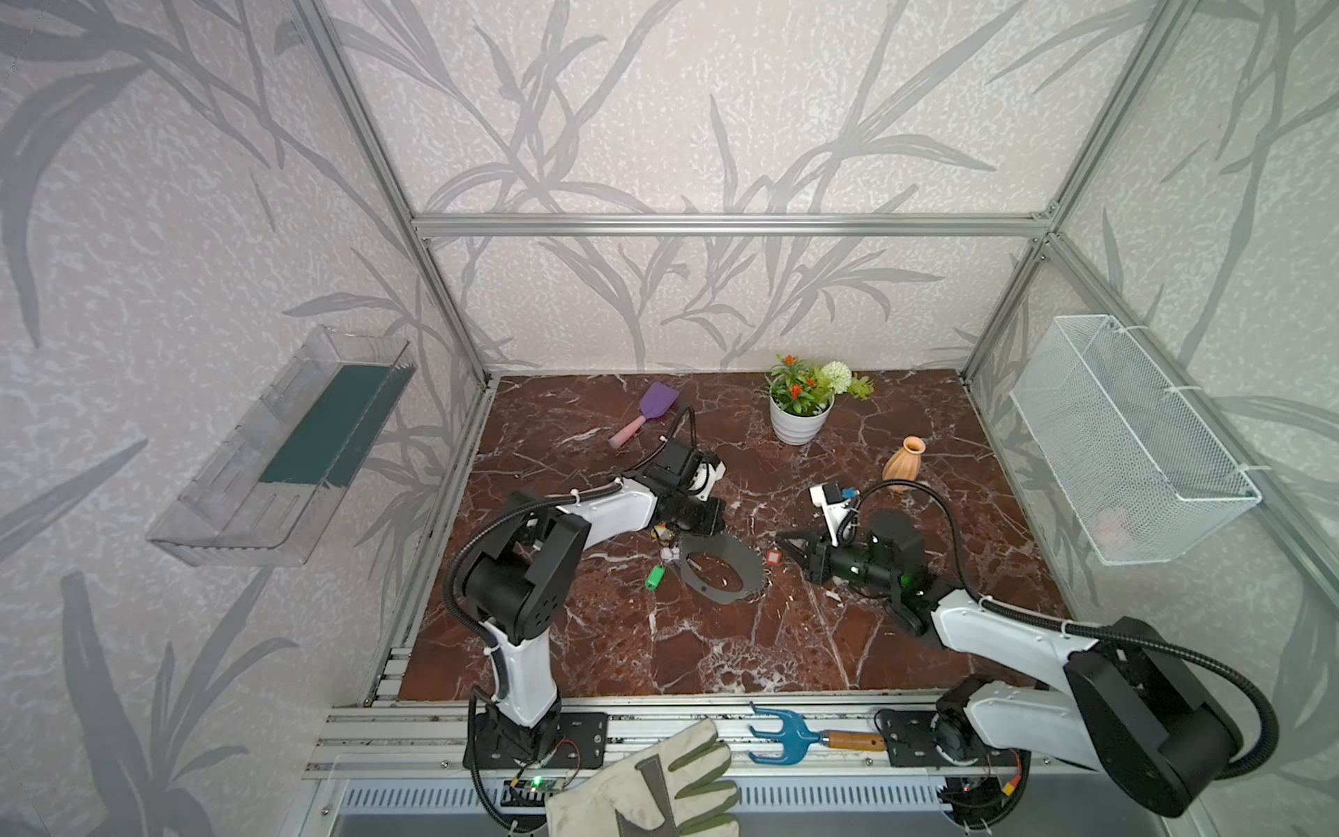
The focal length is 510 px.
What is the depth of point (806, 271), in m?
1.065
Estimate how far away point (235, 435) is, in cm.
62.3
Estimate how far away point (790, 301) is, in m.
1.129
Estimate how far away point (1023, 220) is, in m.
0.956
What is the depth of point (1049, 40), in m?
0.763
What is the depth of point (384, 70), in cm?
78.0
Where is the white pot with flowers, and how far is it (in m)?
(802, 399), 0.994 m
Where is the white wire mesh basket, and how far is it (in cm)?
(1162, 492), 61.5 cm
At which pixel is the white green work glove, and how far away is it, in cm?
(683, 785), 71.0 cm
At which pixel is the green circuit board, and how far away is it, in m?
(517, 792), 0.730 m
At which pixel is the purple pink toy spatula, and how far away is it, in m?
(658, 398), 1.163 m
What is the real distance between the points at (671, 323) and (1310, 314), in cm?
96.2
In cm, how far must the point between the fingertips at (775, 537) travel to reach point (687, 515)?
14.6
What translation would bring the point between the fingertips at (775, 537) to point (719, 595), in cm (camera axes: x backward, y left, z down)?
-6.6, 8.8, 11.6
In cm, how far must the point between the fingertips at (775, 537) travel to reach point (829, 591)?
16.5
